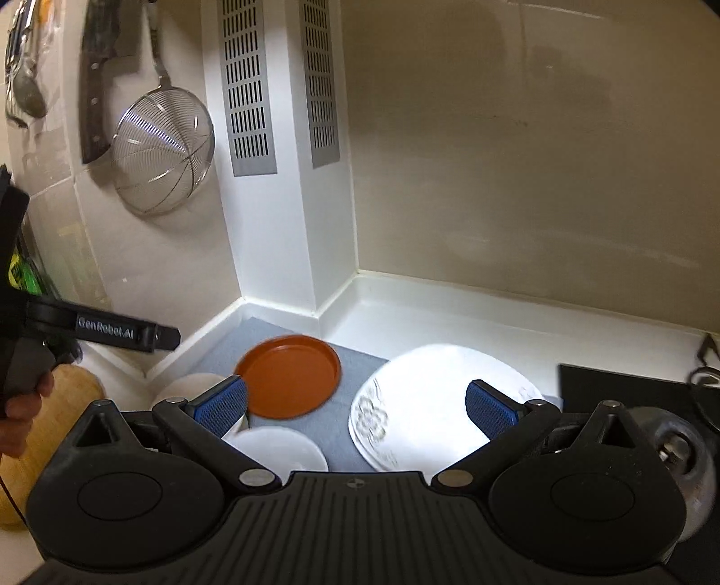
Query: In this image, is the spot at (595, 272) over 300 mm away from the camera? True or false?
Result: True
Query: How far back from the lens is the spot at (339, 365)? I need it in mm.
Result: 438 mm
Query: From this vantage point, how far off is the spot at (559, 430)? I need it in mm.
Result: 75 mm
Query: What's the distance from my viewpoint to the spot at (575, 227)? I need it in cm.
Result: 40.8 cm
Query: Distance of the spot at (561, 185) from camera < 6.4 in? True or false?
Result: False
